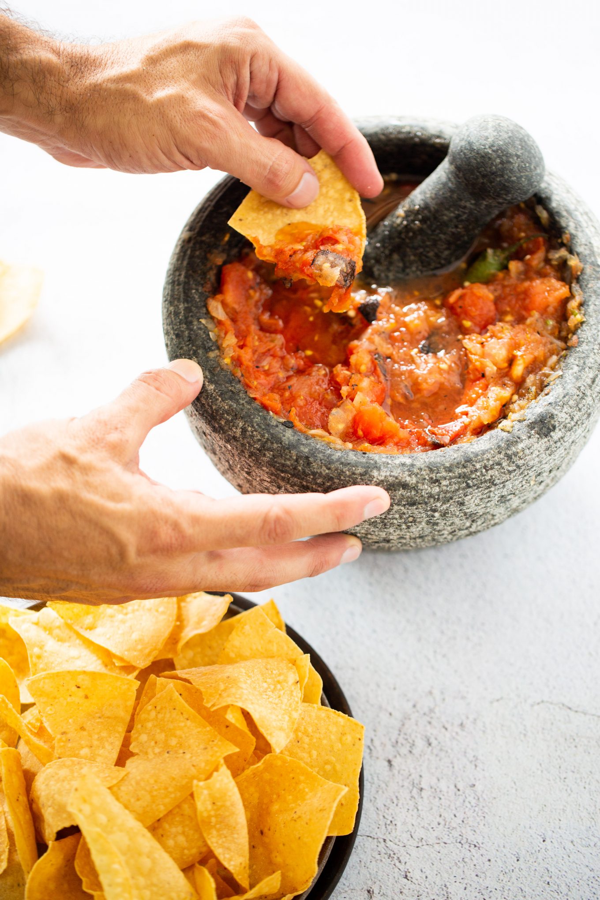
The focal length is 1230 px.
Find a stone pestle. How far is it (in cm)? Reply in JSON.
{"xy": [454, 201], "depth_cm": 52.0}
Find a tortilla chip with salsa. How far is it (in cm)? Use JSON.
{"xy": [310, 233], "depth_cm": 50.8}
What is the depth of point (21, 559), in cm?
43.4
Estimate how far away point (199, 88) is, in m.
0.495
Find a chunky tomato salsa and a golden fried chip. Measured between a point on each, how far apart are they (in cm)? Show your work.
Chunky tomato salsa: pixel (405, 342), depth ≈ 52.8 cm
Golden fried chip: pixel (316, 211), depth ≈ 50.9 cm
Offset across the image ≈ 6.5 cm
Depth offset = 52.8 − 50.9 = 1.9 cm
Distance = √(offset across the image² + depth offset²) = √(6.5² + 1.9²) = 6.8 cm
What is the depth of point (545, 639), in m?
0.596
